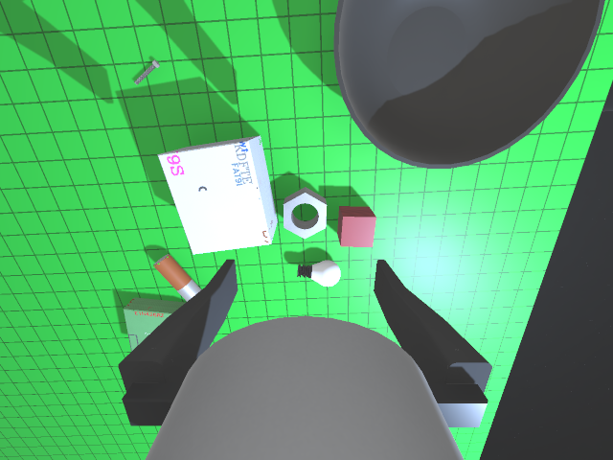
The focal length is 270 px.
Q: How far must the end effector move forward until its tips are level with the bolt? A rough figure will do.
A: around 11 centimeters
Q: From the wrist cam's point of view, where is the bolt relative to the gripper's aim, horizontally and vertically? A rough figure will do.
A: left: 12 centimeters and up: 12 centimeters
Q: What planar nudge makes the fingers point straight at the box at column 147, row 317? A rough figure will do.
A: left: 17 centimeters and down: 11 centimeters
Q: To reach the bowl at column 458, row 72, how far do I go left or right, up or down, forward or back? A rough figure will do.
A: right: 12 centimeters, up: 12 centimeters and forward: 11 centimeters
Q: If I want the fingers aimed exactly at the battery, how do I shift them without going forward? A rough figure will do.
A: left: 13 centimeters and down: 7 centimeters
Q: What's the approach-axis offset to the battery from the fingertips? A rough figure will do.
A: around 11 centimeters
